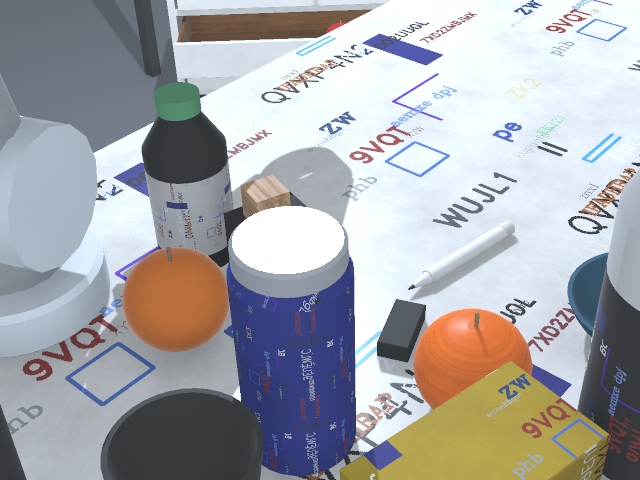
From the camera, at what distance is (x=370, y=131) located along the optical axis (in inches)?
32.51

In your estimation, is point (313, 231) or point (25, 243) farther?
point (25, 243)

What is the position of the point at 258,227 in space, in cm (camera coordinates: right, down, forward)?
(-3.1, -0.6, 46.4)

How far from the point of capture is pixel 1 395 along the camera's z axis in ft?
1.91

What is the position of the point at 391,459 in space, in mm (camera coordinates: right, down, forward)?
(34, 103, 432)

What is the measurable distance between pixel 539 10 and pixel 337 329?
681 millimetres

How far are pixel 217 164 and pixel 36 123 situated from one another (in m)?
0.12

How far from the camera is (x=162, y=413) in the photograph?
463mm

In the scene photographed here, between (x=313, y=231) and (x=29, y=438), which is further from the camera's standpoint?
(x=29, y=438)

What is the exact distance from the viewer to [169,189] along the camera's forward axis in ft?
2.06

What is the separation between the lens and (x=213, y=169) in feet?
2.06

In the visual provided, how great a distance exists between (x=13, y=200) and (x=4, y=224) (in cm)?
1.5

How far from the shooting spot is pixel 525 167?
77.1cm

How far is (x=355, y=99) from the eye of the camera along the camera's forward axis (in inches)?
34.40

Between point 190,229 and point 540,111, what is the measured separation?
1.216 feet

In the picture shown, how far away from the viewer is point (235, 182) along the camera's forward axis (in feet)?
2.51
